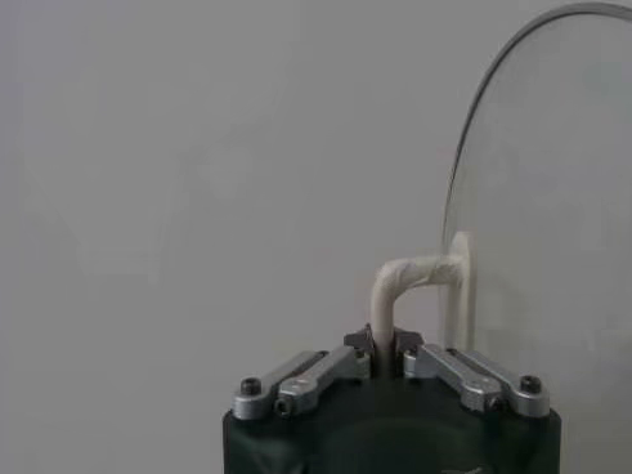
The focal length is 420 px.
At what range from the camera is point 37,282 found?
651mm

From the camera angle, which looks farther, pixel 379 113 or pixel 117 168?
pixel 117 168

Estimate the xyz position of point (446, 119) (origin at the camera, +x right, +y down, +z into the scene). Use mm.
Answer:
(167, -151, 531)

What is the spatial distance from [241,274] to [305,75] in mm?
283

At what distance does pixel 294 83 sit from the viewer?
55.5 centimetres

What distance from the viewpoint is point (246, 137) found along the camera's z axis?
0.57m

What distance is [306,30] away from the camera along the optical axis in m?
0.54

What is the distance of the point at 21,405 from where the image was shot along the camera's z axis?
2.270ft

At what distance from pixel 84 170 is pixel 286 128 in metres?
0.29

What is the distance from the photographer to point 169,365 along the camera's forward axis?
64.9 centimetres

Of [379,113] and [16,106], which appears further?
[16,106]

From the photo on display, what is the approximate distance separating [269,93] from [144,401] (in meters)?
0.49

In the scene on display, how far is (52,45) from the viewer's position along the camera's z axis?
592 millimetres

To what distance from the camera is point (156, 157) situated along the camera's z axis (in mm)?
598

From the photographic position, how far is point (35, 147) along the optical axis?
61.6 cm

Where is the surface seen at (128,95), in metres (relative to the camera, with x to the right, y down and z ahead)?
(-0.250, -0.188, 0.590)

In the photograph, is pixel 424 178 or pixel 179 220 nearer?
pixel 424 178

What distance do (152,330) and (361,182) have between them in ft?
1.23

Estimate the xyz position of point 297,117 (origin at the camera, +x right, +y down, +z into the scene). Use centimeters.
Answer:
(-2.3, -15.6, 56.1)

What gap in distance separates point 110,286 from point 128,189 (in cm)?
14.4

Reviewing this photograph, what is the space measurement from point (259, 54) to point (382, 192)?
0.24 meters
